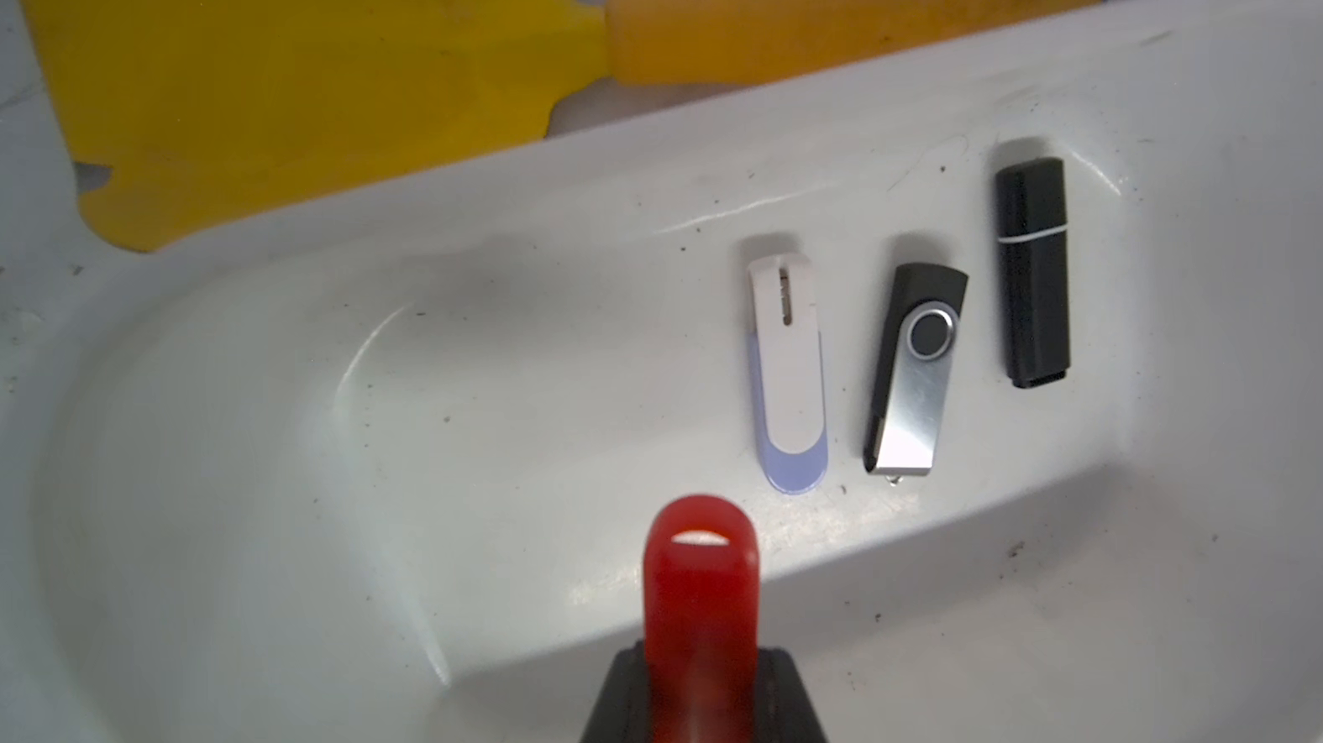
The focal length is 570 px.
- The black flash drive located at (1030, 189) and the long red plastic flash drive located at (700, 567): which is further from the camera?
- The black flash drive, by depth.
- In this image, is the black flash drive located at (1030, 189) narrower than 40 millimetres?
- Yes
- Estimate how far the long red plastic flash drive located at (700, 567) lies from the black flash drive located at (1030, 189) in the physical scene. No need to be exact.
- Approximately 13 centimetres.
